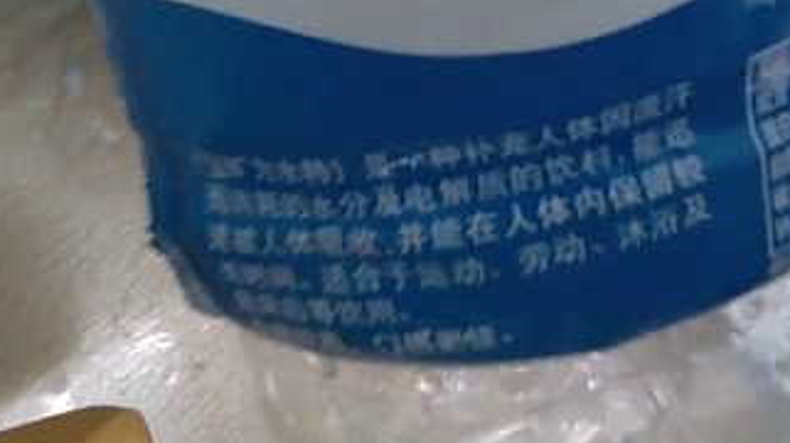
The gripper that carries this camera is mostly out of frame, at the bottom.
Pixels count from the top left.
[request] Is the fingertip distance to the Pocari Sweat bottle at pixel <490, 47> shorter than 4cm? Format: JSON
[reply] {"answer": false}
